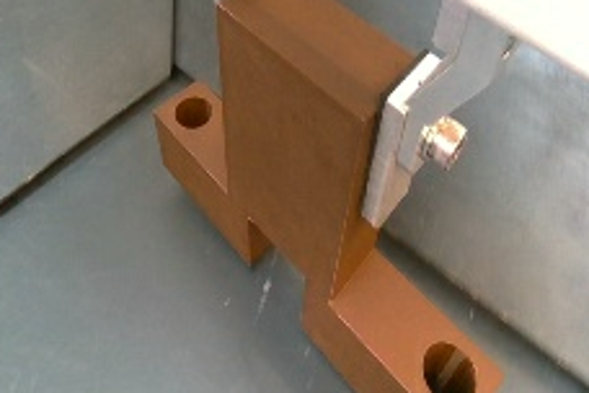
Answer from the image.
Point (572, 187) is 47 millimeters above the table.
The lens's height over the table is 171 millimeters.
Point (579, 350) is 16 millimeters above the table.
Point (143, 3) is 38 millimeters above the table.
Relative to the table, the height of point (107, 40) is 33 millimeters.
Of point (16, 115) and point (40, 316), point (40, 316) is lower.
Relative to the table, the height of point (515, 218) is 34 millimeters.
